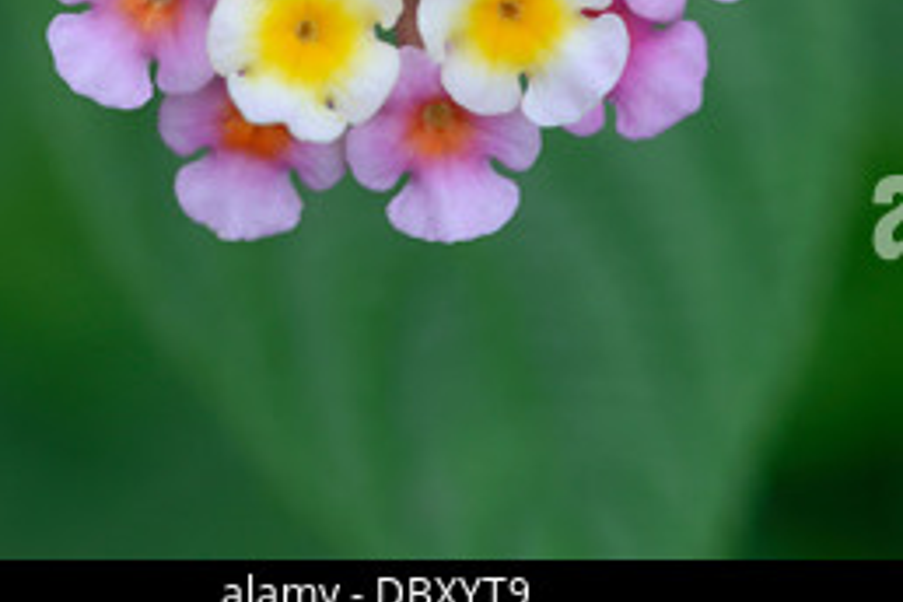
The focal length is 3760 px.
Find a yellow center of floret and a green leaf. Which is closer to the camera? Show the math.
Yellow center of floret: at (309, 33), depth ≈ 14.1 cm
Green leaf: at (537, 309), depth ≈ 18.0 cm
Compare the depths: 14.1 < 18.0
Answer: yellow center of floret
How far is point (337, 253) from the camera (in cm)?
18.0
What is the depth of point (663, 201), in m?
0.179
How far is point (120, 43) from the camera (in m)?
0.144
